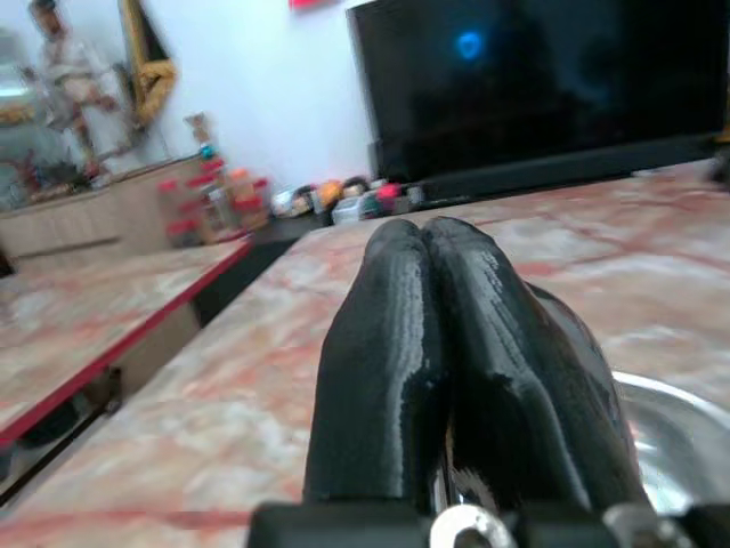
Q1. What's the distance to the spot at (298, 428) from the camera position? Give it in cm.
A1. 42

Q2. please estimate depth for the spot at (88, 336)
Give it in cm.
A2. 78

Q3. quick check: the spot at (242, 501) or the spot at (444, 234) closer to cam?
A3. spot at (444, 234)

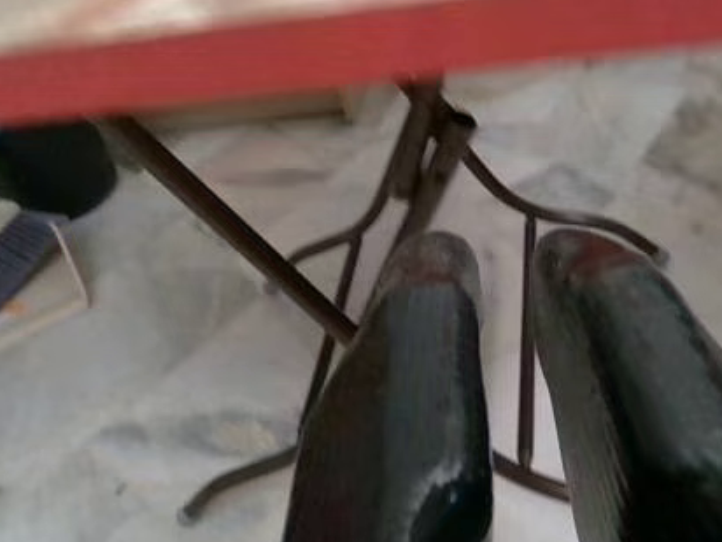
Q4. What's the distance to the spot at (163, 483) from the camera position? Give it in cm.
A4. 104

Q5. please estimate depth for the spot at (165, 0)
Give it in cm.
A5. 19

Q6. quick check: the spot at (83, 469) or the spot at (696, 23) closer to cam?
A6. spot at (696, 23)

